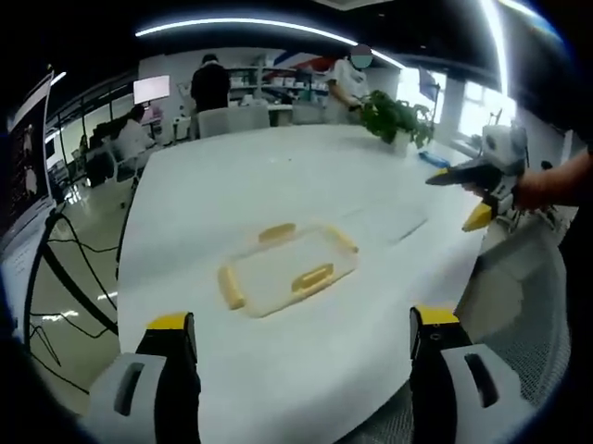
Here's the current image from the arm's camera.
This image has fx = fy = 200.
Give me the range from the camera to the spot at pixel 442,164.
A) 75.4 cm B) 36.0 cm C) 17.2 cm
A
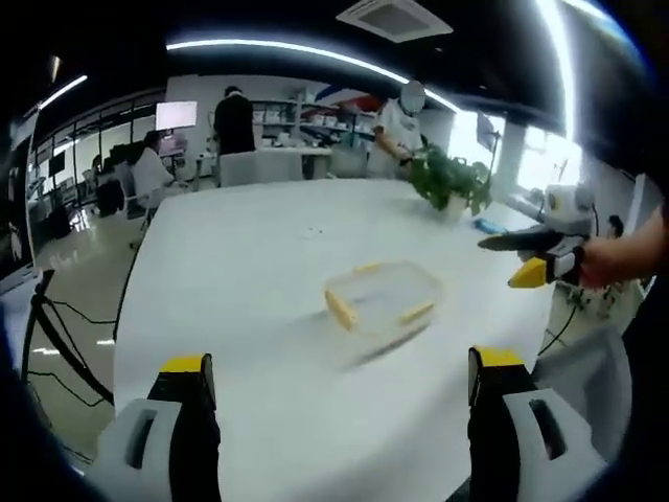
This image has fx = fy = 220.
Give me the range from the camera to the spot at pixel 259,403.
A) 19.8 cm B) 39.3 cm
A
